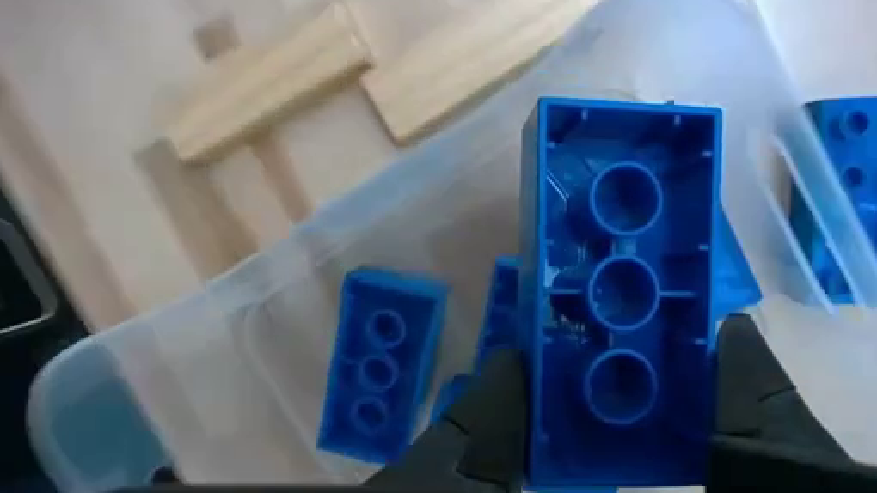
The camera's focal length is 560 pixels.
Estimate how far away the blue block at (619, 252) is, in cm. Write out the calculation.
Real span ≈ 6.3 cm
Endpoints: (614, 485), (623, 104)
Span in pixels = sqrt((623 - 614)^2 + (485 - 104)^2) = 381 px
Distance from the camera = focal length * real span / span in pixels = 560 * 6.3 / 381 = 9.3 cm
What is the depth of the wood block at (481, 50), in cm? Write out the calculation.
Real span ≈ 2.4 cm
Endpoints: (459, 15), (501, 80)
Span in pixels = sqrt((501 - 459)^2 + (80 - 15)^2) = 77 px
Distance from the camera = focal length * real span / span in pixels = 560 * 2.4 / 77 = 17.5 cm
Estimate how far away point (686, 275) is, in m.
0.10
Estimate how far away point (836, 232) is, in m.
0.17
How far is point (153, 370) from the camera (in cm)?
22.7
